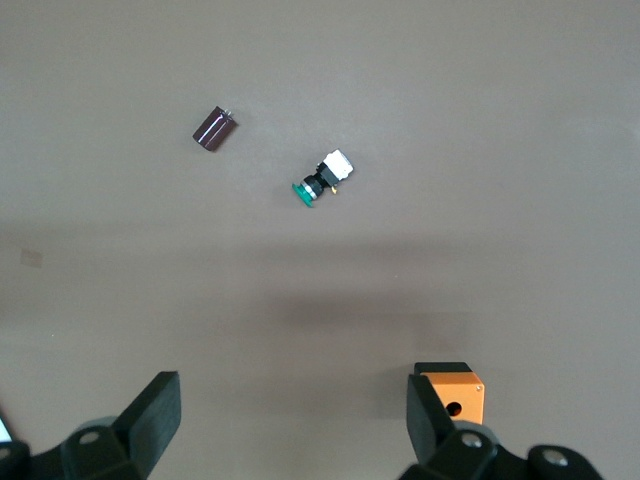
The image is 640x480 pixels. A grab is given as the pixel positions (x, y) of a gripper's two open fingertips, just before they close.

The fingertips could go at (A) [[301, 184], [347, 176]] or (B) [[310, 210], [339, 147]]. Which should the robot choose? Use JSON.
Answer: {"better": "B", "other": "too_narrow"}

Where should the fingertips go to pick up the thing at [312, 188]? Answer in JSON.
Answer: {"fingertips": [[310, 161], [339, 198]]}

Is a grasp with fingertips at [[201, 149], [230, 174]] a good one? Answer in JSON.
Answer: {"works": false, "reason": "finger_hits_object"}

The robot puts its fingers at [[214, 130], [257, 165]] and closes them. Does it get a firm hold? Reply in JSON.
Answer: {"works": false, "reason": "finger_hits_object"}

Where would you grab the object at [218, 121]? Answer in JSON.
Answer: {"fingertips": [[201, 116], [231, 143]]}

